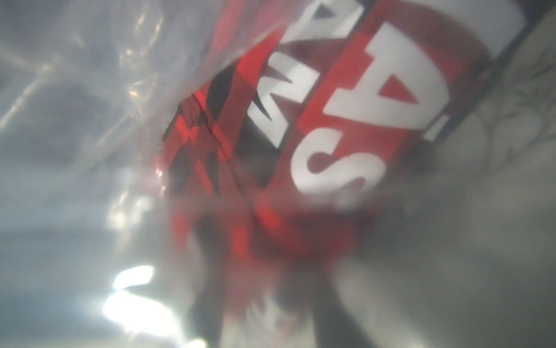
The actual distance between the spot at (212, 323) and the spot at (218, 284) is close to 0.012m.
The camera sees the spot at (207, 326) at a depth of 0.069m.
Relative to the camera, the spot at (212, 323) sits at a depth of 0.075m.
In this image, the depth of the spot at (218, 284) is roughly 0.083m.
